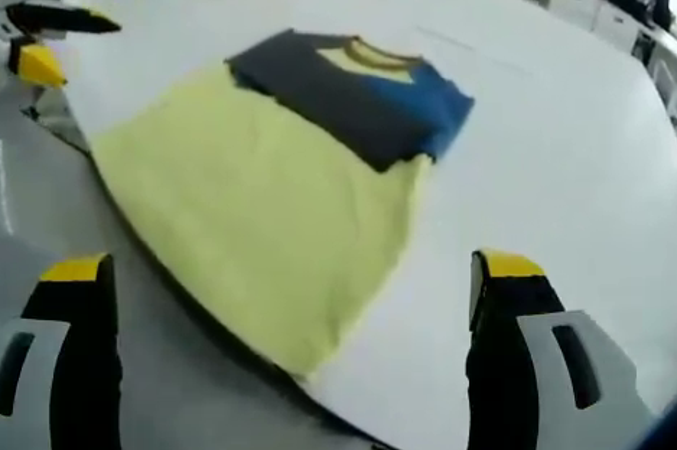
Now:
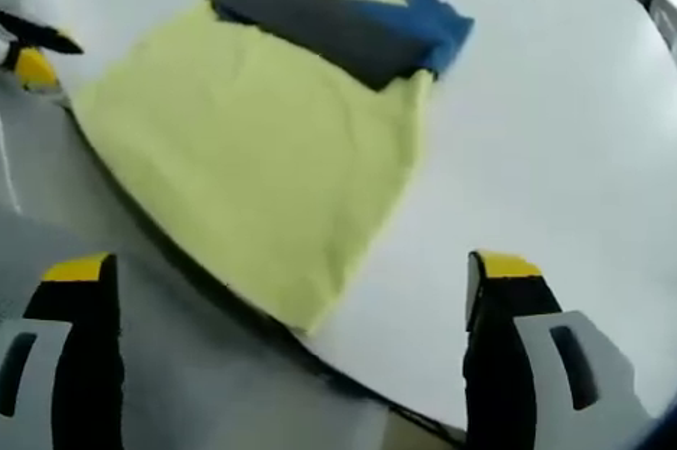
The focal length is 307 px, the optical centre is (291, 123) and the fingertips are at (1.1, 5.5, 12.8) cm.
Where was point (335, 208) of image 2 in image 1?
[335, 277]
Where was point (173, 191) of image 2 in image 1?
[188, 247]
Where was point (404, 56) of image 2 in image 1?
[406, 140]
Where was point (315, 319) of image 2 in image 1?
[313, 368]
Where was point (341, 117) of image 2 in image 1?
[345, 195]
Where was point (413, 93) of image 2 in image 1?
[412, 176]
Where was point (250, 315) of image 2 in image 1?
[251, 359]
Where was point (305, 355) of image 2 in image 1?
[301, 398]
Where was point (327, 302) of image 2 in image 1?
[325, 355]
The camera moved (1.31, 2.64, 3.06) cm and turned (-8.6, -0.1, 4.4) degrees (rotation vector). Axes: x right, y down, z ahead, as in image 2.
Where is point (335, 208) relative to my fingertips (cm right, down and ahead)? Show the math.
Same point in image 1: (335, 277)
Lens distortion: too large to triangulate
Estimated depth ≈ 20.2 cm
Right of the camera ≈ 3.0 cm
Down from the camera ≈ 5.8 cm
From the fingertips = (right, down, depth) - fingertips = (3.0, 5.8, 20.2) - (1.1, 5.5, 12.8) = (1.9, 0.3, 7.4) cm
If I closed now, would that point be between the fingertips? no
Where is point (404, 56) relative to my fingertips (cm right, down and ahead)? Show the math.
Same point in image 1: (406, 140)
Lens distortion: too large to triangulate
Estimated depth ≈ 28.7 cm
Right of the camera ≈ 11.3 cm
Down from the camera ≈ -6.7 cm
From the fingertips = (right, down, depth) - fingertips = (11.3, -6.7, 28.7) - (1.1, 5.5, 12.8) = (10.2, -12.2, 15.9) cm
If I closed now, would that point be between the fingertips? no
